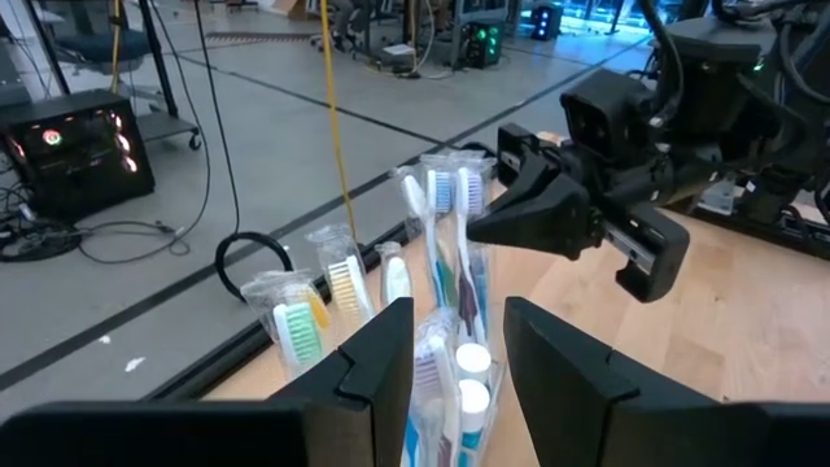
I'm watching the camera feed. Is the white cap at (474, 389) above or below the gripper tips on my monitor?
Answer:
Below
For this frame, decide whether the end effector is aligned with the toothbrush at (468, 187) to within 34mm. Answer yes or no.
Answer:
Yes
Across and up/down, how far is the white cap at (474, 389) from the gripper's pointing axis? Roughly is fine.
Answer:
21mm to the right, 109mm down
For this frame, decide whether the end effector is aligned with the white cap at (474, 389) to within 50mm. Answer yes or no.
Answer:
No
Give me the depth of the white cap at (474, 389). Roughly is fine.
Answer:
241mm
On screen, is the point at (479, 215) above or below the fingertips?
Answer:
Above
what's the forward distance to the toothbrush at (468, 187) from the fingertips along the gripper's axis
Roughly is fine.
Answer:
176mm
